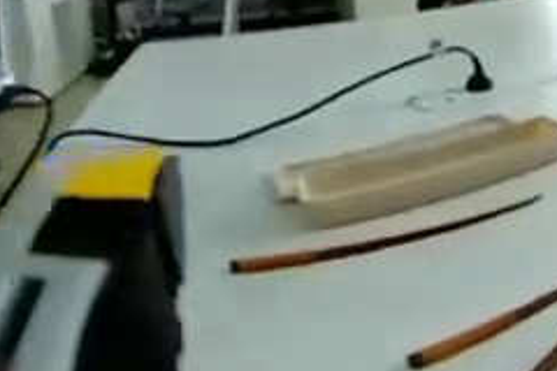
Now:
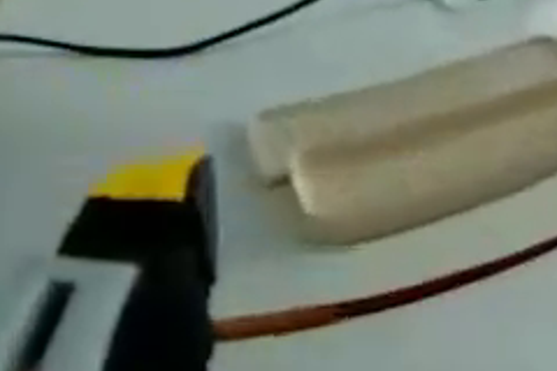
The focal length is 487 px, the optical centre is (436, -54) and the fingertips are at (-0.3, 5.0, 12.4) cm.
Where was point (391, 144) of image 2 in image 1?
[377, 170]
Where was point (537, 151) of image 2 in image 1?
[489, 169]
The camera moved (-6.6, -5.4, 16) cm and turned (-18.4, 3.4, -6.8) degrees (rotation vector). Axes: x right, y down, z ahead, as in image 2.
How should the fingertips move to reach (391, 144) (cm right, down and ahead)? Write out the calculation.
Match in image 1: (377, 170)
Lens distortion: too large to triangulate
Depth by eye ≈ 22.5 cm
Right of the camera ≈ -2.2 cm
Down from the camera ≈ 9.8 cm
Offset = (right, down, depth) − fingertips = (-2.2, 9.8, 22.5) − (-0.3, 5.0, 12.4) = (-1.9, 4.8, 10.1) cm
Would the fingertips close on that exact spot? no
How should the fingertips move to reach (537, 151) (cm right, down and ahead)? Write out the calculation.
Match in image 1: (489, 169)
Lens distortion: significant, but it mostly cancels in the depth
Corrected for the turn = (489, 169) rotated by (18.4, -3.4, 6.8) degrees = (441, 1)
Parallax in y = 1 − 151 = -150 px
Pixels from centre = 1 − (-54) = 55 px
Depth = (focal length × move down − pixels from centre × move ahead) / parallax = (487 × (-5.4) − 55 × 16) / (-150) = (-2629.8 − 880) / (-150) = -3509.8 / (-150) = 23.4 cm
Right of the camera ≈ 5.3 cm
Down from the camera ≈ 10.7 cm
Offset = (right, down, depth) − fingertips = (5.3, 10.7, 23.4) − (-0.3, 5.0, 12.4) = (5.6, 5.7, 11.0) cm
Would the fingertips close on that exact spot? no
